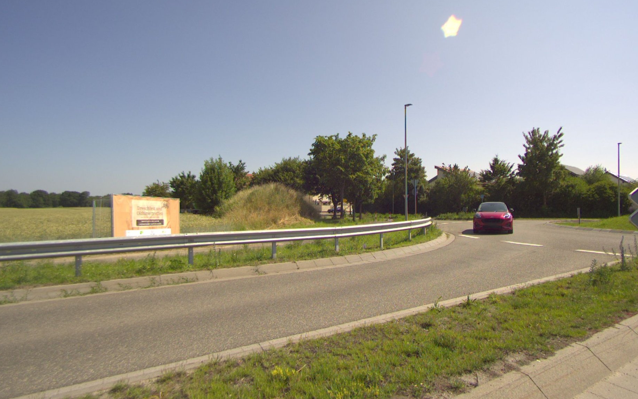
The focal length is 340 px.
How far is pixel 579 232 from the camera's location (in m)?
14.4

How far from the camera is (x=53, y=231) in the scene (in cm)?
1491

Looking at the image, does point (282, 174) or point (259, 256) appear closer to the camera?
point (259, 256)

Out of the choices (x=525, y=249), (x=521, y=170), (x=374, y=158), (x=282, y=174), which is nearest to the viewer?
(x=525, y=249)

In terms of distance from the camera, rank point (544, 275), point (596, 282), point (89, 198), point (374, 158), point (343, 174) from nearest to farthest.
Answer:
point (596, 282), point (544, 275), point (89, 198), point (343, 174), point (374, 158)

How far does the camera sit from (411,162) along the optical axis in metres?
55.0

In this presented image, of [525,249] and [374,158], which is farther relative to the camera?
[374,158]

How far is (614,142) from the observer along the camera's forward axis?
3641 centimetres

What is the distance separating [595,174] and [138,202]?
55003 mm

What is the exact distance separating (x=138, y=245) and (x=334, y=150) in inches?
947

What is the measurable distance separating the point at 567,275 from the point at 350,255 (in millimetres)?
4798

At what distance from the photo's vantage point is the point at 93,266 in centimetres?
869

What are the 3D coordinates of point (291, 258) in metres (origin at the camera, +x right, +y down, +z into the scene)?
(-0.69, 1.42, 8.55)

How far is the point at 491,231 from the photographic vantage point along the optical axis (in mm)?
15756

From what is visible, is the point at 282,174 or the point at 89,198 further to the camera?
the point at 282,174

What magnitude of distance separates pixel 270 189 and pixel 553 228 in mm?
19002

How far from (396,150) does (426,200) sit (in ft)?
32.1

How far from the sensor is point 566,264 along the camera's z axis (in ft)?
25.9

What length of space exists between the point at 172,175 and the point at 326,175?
162 ft

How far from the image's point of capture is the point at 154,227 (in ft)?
46.9

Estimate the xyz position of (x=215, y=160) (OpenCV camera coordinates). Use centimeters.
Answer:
(-1334, -476, 4443)

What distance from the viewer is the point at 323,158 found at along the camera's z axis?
29.5 m

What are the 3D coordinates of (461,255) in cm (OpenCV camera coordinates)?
(392, 148, 939)
